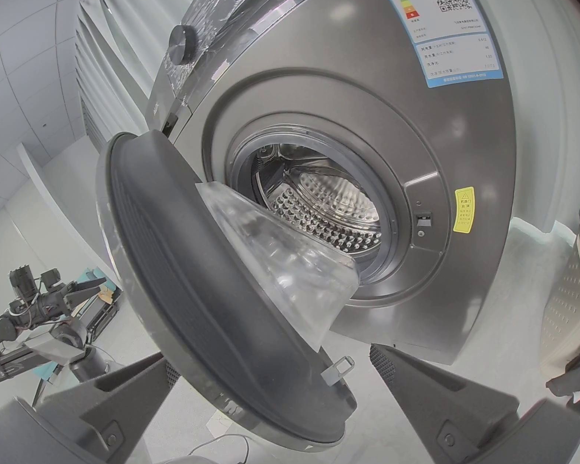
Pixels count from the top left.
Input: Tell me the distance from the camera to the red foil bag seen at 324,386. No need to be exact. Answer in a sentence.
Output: I can't spot any red foil bag.
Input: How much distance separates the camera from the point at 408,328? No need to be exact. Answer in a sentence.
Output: The range from the camera to the point at 408,328 is 33 cm.
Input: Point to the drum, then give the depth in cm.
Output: 321,202, 63 cm
